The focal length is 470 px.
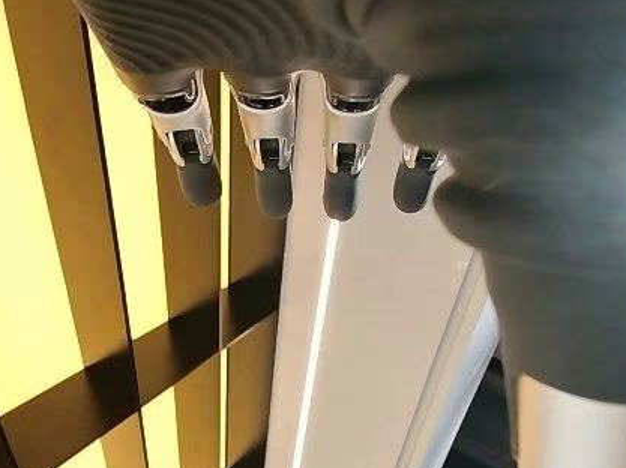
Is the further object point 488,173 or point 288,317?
point 288,317

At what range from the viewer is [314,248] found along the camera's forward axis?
2.784 ft

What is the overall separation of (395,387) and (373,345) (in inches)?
3.50

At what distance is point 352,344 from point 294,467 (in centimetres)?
45.4

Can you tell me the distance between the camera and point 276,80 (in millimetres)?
121

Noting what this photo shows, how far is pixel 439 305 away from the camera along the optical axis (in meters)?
0.73

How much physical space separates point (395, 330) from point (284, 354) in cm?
29.2

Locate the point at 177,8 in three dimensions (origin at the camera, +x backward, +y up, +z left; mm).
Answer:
(-89, 40, 24)

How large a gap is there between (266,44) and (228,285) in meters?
0.90

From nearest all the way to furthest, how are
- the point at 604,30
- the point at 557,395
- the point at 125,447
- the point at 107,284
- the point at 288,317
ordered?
the point at 604,30
the point at 557,395
the point at 107,284
the point at 125,447
the point at 288,317

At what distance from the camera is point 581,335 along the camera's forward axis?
73 mm

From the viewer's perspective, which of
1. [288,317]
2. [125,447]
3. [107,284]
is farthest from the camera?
[288,317]

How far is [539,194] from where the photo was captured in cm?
6.7

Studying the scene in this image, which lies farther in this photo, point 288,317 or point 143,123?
point 288,317

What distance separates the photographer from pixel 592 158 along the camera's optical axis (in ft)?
0.21

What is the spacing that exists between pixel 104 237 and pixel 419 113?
63.3cm

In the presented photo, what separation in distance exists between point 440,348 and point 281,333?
0.35 metres

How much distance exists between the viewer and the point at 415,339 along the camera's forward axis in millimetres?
781

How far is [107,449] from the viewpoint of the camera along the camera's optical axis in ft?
2.67

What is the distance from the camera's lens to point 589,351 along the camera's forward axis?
73mm

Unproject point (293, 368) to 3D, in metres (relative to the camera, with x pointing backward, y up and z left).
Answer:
(-0.981, -0.290, 0.042)

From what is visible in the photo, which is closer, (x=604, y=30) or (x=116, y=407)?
(x=604, y=30)

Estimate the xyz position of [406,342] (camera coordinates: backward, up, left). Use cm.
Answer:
(-79.3, -18.7, -15.9)
